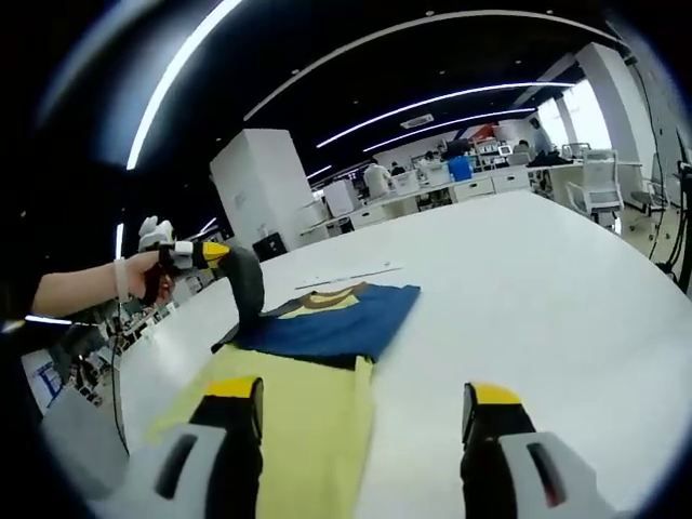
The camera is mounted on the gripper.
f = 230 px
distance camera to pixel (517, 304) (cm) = 21
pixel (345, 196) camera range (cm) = 243
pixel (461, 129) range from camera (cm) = 468
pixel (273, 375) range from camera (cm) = 26
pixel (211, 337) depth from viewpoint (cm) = 47
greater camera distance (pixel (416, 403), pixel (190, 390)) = pixel (190, 390)
